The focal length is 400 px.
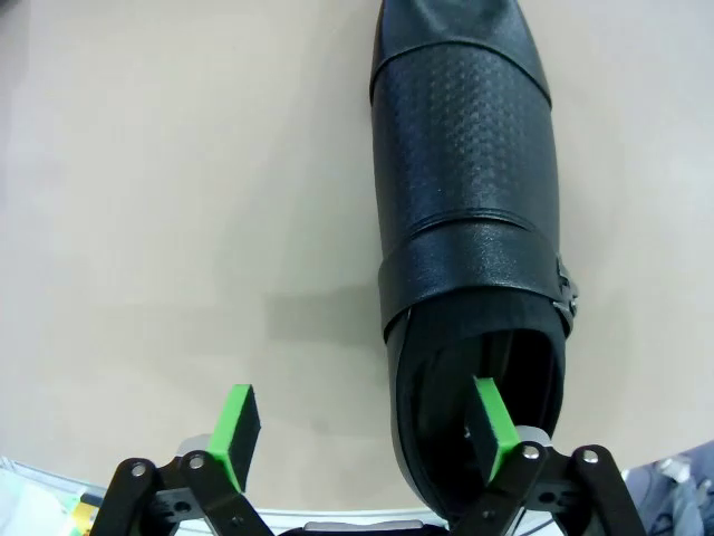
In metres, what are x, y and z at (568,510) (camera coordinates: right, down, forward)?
(0.058, 0.064, 0.087)

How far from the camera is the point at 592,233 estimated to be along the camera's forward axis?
0.655 ft

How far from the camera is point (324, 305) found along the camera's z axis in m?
0.217

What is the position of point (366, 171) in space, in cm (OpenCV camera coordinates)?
(0.5, -5.1, 19.5)

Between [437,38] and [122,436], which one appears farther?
[122,436]

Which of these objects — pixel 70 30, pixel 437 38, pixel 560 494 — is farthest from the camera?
pixel 70 30

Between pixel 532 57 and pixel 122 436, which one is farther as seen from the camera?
pixel 122 436

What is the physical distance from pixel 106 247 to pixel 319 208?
0.132 meters

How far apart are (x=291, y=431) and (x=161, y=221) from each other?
5.94 inches

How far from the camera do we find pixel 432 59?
13.7cm

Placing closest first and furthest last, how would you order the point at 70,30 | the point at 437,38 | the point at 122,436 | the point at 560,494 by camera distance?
1. the point at 560,494
2. the point at 437,38
3. the point at 70,30
4. the point at 122,436

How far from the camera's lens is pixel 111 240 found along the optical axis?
209mm

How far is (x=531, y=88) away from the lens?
0.476 feet

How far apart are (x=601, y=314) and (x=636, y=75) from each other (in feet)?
0.474

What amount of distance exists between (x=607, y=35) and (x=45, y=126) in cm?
33.6

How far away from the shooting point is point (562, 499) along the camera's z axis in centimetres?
8.7

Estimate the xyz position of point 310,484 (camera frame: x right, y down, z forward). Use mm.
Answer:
(-32, 147, 259)

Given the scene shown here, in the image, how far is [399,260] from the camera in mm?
132

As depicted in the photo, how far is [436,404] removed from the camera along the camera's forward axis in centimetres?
14.1

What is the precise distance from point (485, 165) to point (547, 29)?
0.112m

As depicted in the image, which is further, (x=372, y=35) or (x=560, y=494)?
(x=372, y=35)

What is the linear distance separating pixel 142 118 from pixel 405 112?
0.144 meters

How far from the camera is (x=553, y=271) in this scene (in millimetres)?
127
